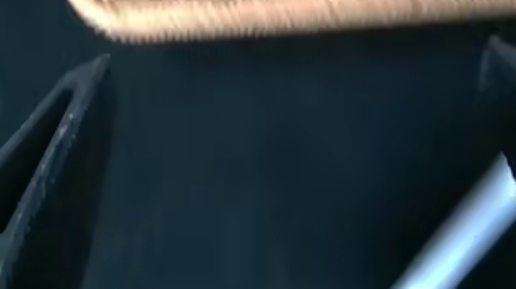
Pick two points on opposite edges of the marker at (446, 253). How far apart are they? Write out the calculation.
True size ~ 2.8 cm
Edges: (430, 240), (468, 273)
Apparent size = sqrt((468 - 430)**2 + (273 - 240)**2) = 50 px
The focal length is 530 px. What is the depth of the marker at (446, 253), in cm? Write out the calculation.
Depth = focal length * true size / apparent size = 530 * 2.8 / 50 = 29.7 cm
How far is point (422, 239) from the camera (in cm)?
28.2
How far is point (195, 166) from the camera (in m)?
0.284
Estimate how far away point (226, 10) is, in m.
0.199
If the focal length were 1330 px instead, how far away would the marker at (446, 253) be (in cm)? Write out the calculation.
Depth = focal length * true size / apparent size = 1330 * 2.8 / 50 = 74.5 cm
